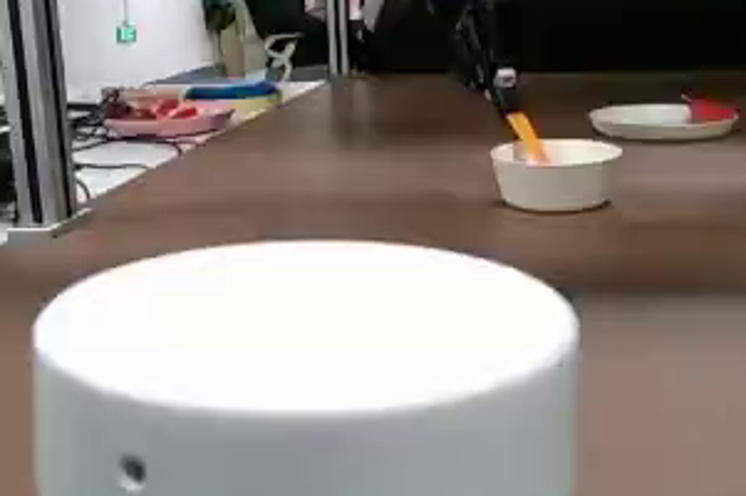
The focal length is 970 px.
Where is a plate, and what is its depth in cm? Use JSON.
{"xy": [690, 120], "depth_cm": 121.5}
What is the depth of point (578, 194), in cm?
83.4
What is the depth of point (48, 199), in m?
0.844
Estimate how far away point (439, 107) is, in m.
1.480
